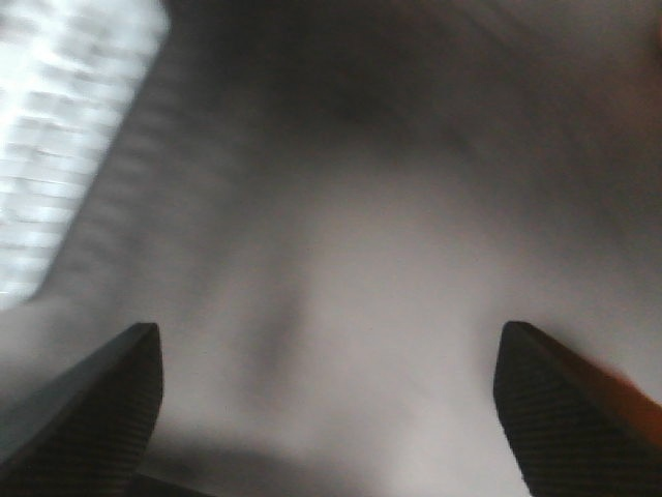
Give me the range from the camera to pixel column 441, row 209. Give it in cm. 35.9 cm
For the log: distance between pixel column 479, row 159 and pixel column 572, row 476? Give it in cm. 29.2 cm
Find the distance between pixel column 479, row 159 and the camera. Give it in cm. 36.1 cm
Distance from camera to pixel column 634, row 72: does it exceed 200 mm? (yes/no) yes
